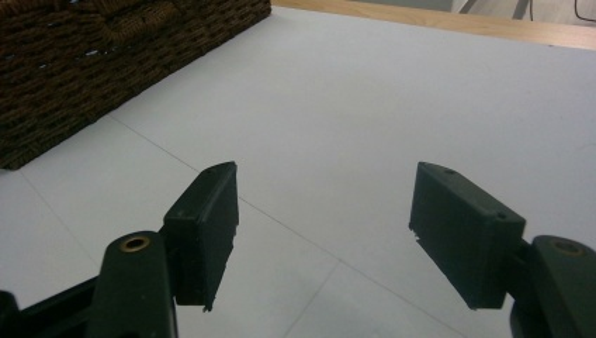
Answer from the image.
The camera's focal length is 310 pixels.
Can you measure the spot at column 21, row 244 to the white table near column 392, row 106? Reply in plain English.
The spot at column 21, row 244 and the white table near column 392, row 106 sit about 30.5 centimetres from each other.
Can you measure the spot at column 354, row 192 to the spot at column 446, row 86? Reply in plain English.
The spot at column 354, row 192 and the spot at column 446, row 86 sit about 14.6 centimetres from each other.
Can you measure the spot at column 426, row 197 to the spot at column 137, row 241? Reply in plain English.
The spot at column 426, row 197 and the spot at column 137, row 241 sit about 7.9 centimetres from each other.
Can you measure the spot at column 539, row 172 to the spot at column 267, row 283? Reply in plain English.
The spot at column 539, row 172 and the spot at column 267, row 283 sit about 18.7 centimetres from each other.
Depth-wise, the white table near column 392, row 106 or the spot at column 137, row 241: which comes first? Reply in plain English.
Measured from the camera, the closer of the white table near column 392, row 106 and the spot at column 137, row 241 is the spot at column 137, row 241.
